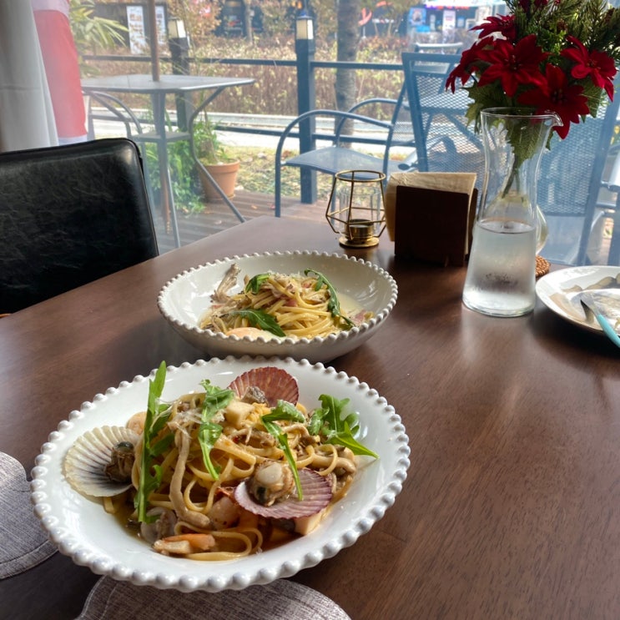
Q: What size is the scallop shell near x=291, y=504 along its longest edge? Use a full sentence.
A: The estimated length of the scallop shell near x=291, y=504 is 60 mm.
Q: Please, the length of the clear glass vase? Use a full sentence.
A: The physical length of the clear glass vase comes to roughly 204 mm.
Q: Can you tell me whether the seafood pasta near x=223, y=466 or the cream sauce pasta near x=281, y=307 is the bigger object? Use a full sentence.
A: Between the seafood pasta near x=223, y=466 and the cream sauce pasta near x=281, y=307, the physically larger object is the seafood pasta.
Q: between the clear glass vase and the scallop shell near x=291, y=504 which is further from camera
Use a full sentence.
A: Between the clear glass vase and the scallop shell near x=291, y=504, the more distant from the lens is the clear glass vase.
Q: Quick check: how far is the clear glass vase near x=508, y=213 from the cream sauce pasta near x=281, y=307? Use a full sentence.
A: The estimated distance from the cream sauce pasta near x=281, y=307 to the clear glass vase near x=508, y=213 is 244 mm.
